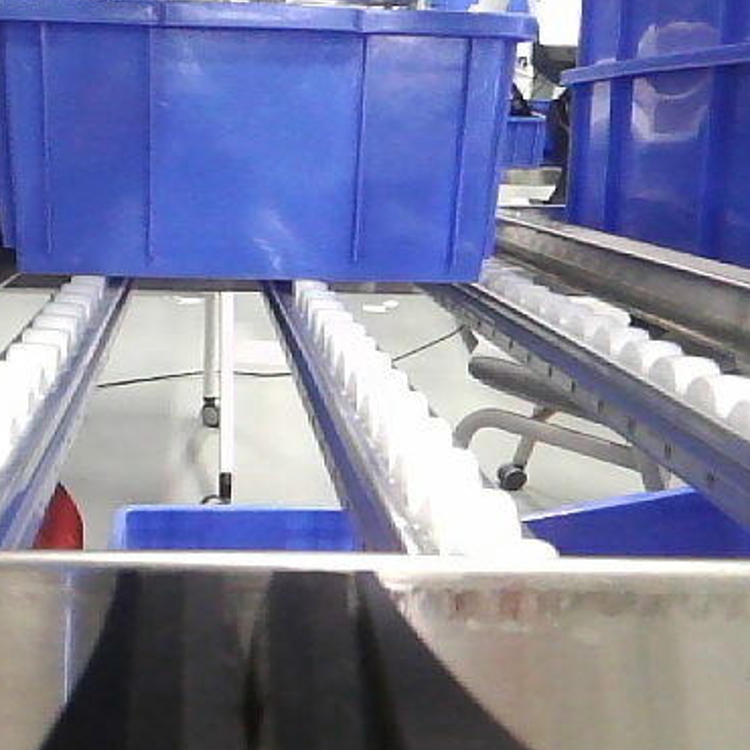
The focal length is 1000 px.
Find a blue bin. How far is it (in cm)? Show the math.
Pixel: (211, 136)
Edge pixels: (2, 133), (497, 149)
Size in pixels = sqrt((497 - 2)**2 + (149 - 133)**2) = 495 px
Actual size ~ 33.6 cm
Distance = focal length * actual size / size in pixels = 1000 * 33.6 / 495 = 67.9 cm
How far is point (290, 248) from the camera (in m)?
0.70
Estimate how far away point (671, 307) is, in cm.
65.0
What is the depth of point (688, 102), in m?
0.77
